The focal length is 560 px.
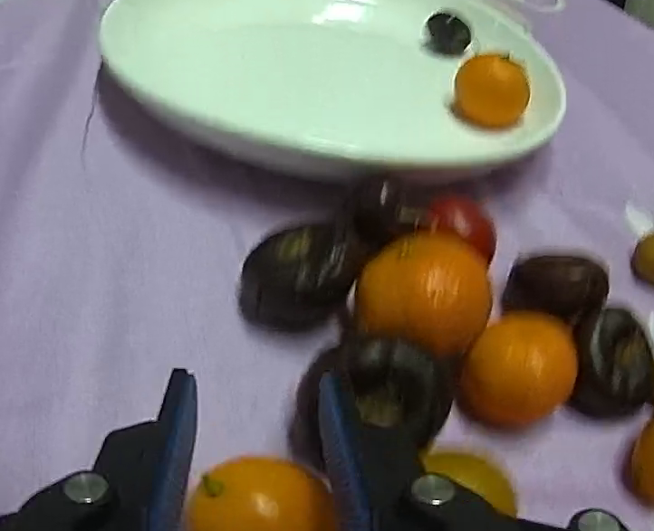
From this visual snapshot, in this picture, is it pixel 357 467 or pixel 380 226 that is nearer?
pixel 357 467

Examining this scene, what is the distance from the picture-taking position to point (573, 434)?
174 millimetres

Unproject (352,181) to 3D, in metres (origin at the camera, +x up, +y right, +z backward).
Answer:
(0.033, 0.010, -0.216)

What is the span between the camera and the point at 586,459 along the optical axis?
0.167 meters

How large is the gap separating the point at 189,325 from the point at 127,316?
2.2 cm

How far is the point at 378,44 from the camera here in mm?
335

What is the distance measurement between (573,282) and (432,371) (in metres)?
0.073

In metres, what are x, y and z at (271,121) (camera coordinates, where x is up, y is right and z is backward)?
(0.069, -0.026, -0.258)

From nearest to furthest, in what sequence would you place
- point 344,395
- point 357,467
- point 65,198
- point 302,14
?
point 357,467 → point 344,395 → point 65,198 → point 302,14

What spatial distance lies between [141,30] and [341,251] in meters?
0.191

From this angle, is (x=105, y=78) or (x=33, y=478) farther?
(x=105, y=78)

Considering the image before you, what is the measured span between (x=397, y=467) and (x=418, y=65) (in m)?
0.283

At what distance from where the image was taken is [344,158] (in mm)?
198

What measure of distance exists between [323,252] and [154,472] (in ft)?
0.345

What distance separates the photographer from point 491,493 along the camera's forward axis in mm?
123

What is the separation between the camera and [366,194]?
200mm

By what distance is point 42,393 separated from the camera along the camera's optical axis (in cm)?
15.4

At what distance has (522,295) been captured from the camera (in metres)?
0.195

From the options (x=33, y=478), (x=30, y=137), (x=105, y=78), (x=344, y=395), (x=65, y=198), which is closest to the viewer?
(x=344, y=395)

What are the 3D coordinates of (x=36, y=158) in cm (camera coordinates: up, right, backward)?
(4.8, -13.1, -22.5)

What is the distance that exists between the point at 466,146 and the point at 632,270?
0.333ft

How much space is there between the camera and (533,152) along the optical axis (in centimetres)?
28.5
